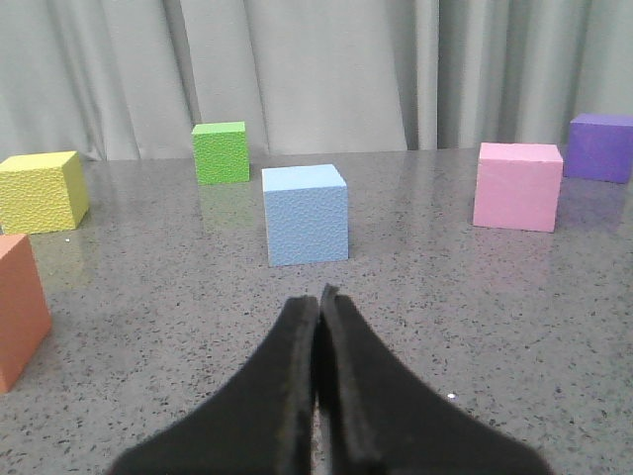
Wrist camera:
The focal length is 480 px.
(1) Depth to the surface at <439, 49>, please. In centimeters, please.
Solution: about 68.8 centimeters
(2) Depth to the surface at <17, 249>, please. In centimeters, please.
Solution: about 26.8 centimeters
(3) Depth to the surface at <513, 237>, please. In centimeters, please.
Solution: about 39.4 centimeters
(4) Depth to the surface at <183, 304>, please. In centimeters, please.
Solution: about 32.0 centimeters
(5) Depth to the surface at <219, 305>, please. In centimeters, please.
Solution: about 31.6 centimeters
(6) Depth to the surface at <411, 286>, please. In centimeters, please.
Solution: about 32.7 centimeters
